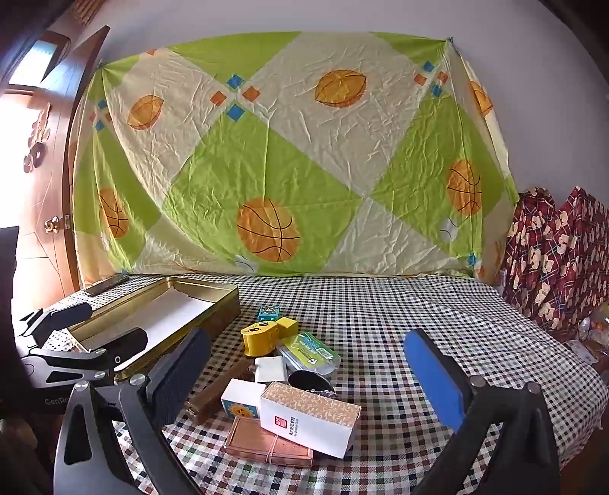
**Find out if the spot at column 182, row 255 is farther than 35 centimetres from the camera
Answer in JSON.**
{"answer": true}

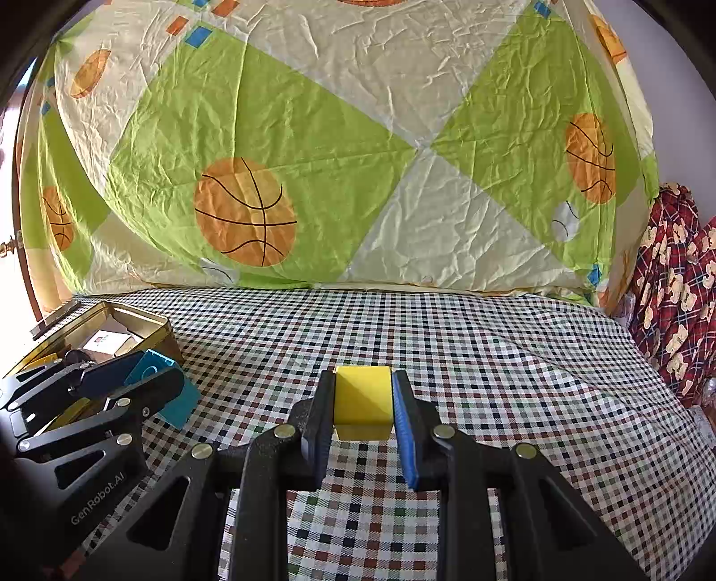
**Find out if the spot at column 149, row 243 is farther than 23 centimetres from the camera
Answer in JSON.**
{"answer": true}

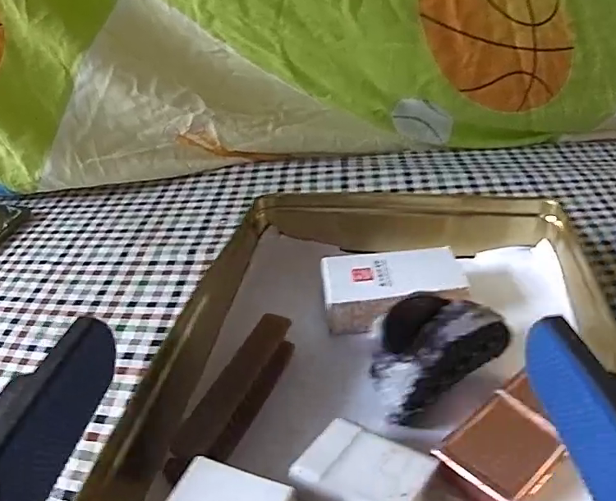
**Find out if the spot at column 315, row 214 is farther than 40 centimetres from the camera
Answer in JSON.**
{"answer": false}

